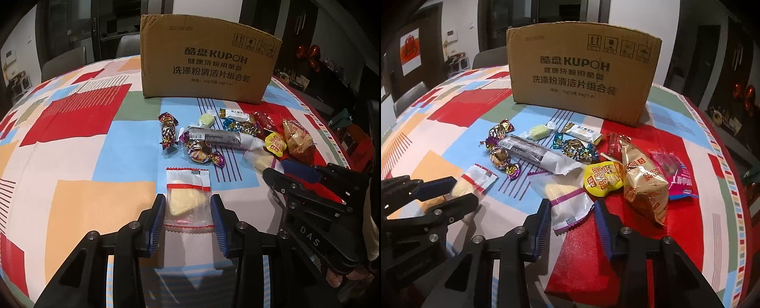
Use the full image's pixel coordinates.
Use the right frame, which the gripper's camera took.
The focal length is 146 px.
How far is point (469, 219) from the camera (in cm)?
10.8
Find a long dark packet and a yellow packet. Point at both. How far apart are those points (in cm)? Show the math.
Long dark packet: pixel (528, 151), depth ≈ 15.2 cm
Yellow packet: pixel (603, 180), depth ≈ 13.0 cm
Offset in the image plane ≈ 8.0 cm
Depth offset = 15.2 − 13.0 = 2.2 cm
Total distance = √(offset in the image plane² + depth offset²) = √(8.0² + 2.2²) = 8.3 cm
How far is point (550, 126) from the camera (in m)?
0.20
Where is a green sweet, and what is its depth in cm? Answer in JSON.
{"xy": [538, 131], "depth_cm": 18.1}
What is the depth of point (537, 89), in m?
0.22
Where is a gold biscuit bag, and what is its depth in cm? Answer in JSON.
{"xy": [644, 187], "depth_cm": 10.1}
